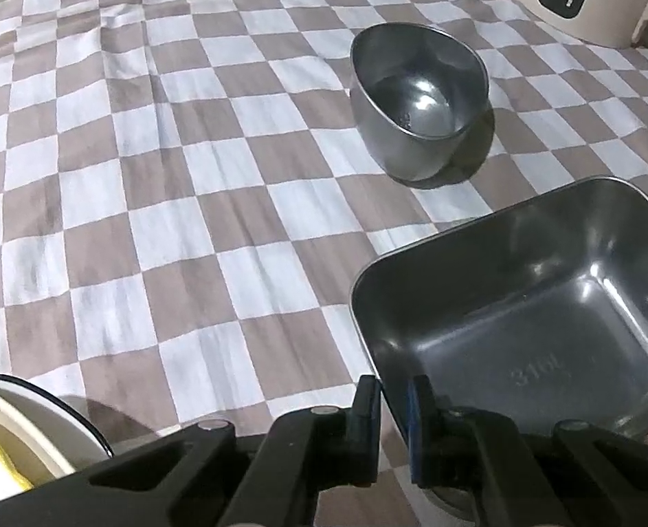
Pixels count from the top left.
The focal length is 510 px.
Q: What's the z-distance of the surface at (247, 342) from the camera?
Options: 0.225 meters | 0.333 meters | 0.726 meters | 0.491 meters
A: 0.225 meters
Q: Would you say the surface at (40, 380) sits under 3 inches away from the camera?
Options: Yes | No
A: No
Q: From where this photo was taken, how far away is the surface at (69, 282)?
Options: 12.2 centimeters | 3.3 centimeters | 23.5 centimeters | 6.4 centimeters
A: 23.5 centimeters
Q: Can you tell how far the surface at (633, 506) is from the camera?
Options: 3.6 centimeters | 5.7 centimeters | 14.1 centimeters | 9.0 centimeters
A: 5.7 centimeters
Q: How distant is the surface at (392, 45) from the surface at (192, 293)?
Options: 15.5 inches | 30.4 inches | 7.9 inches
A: 7.9 inches
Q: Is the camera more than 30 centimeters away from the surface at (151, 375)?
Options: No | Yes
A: No
